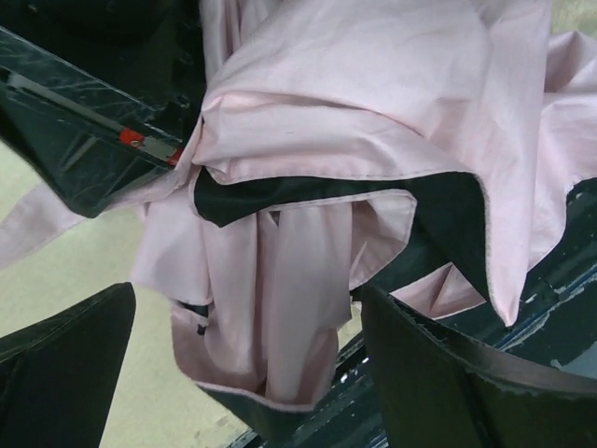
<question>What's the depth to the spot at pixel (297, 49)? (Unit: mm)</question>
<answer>100 mm.</answer>
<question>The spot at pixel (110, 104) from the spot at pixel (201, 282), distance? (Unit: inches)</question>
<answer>3 in.</answer>
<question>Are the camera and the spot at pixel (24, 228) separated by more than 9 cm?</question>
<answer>Yes.</answer>
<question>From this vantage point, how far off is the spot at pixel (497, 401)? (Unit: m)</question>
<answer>0.06 m.</answer>
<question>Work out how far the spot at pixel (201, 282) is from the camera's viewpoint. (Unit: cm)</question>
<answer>16 cm.</answer>
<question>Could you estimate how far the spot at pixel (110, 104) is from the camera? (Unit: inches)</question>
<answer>4 in.</answer>
